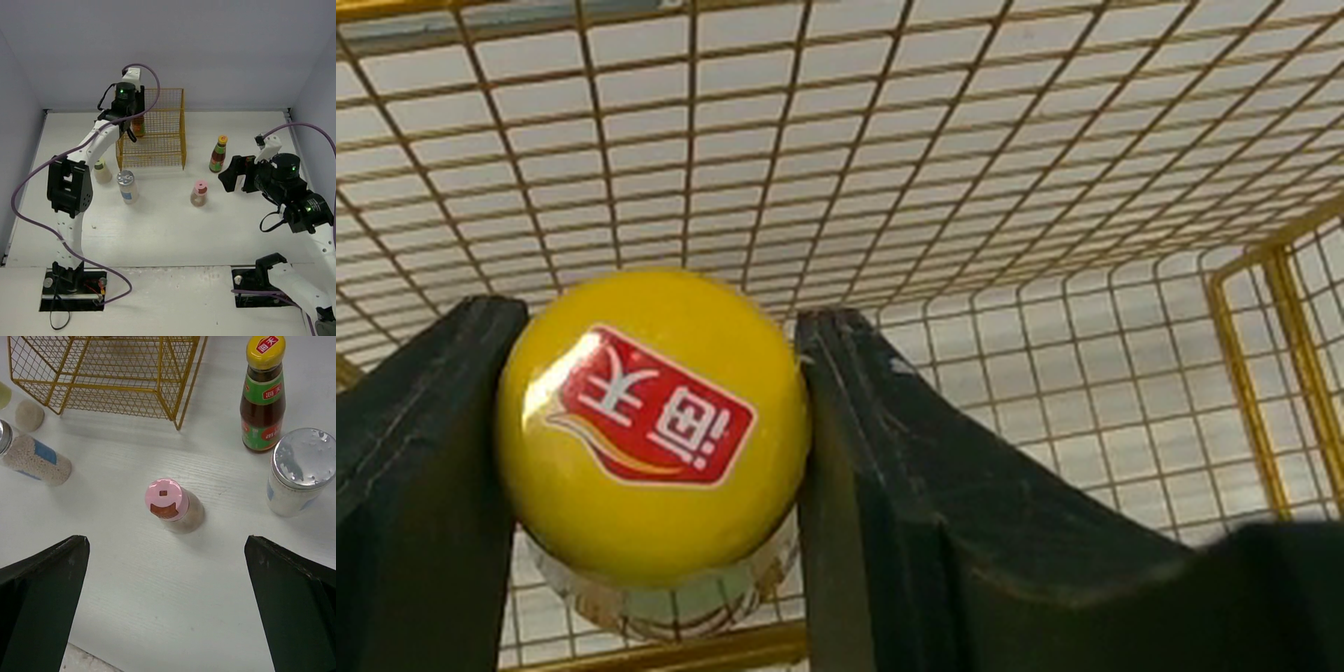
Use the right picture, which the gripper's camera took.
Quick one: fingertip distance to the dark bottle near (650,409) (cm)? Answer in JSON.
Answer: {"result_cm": 3.4}
